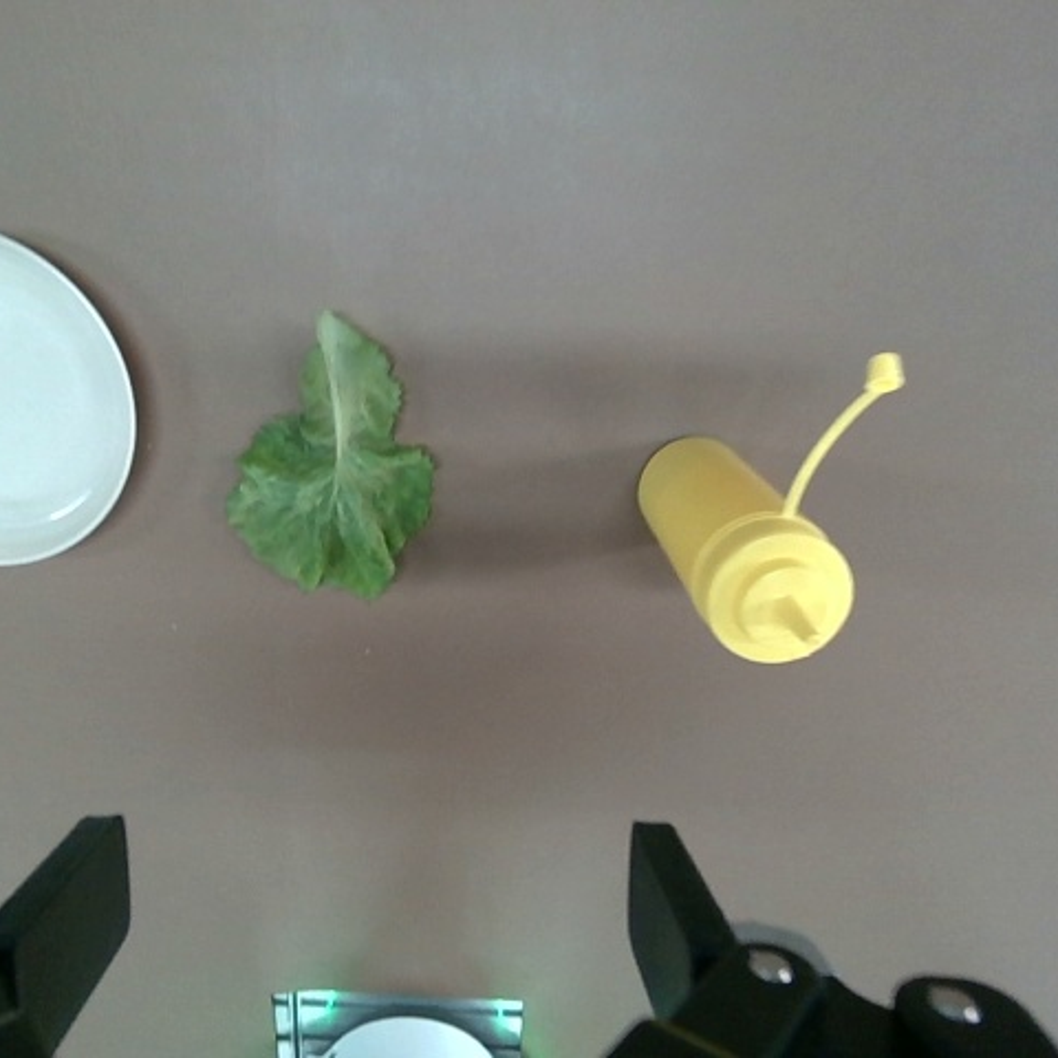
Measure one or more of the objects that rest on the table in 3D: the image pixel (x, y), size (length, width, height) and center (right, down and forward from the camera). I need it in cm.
- yellow squeeze bottle: [770, 585], [10.8, 4.8, 23.7], [8.7, -3.9, 39.8] cm
- green lettuce leaf: [327, 492], [15.0, 11.2, 1.8], [-11.0, -3.4, 50.4] cm

